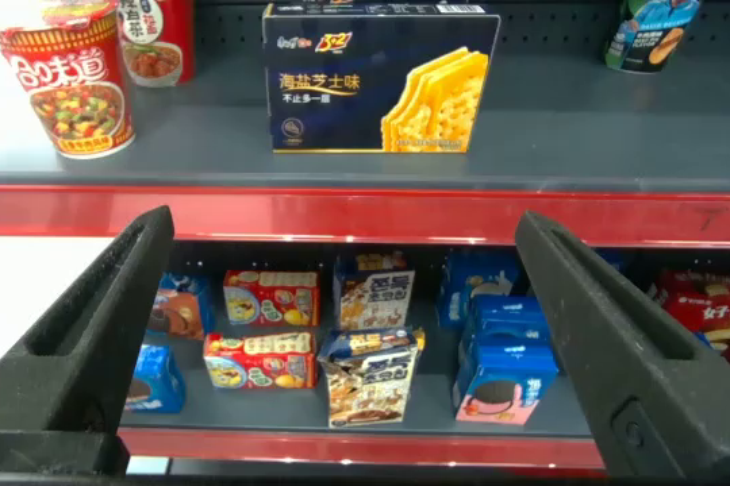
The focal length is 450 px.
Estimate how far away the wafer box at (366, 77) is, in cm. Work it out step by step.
Actual size ≈ 16.0 cm
Edge pixels: (266, 77), (485, 79)
Size in pixels = √((485 - 266)² + (79 - 77)²) = 219 px
Depth = focal length × actual size / size in pixels = 450 × 16.0 / 219 = 32.9 cm
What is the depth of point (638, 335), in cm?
8.5
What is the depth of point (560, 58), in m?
0.533
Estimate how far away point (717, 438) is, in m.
0.066
